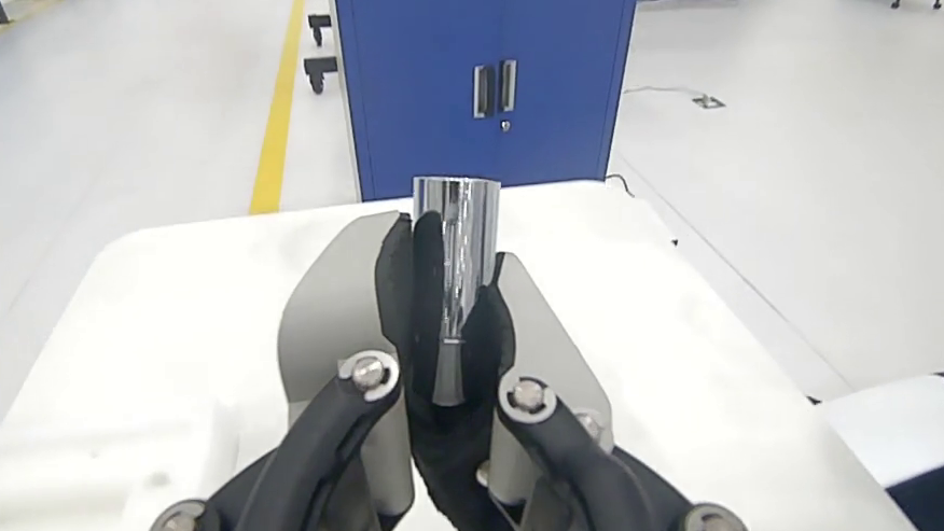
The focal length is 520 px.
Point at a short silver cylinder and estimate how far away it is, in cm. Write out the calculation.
Location: (453, 205)
Opposite edges: (447, 405), (457, 177)
Apparent size = sqrt((457 - 447)^2 + (405 - 177)^2) = 228 px
True size ≈ 4.9 cm
Distance = focal length * true size / apparent size = 520 * 4.9 / 228 = 11.2 cm
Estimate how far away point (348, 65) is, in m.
1.019
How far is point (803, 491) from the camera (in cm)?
32.0
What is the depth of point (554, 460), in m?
0.078
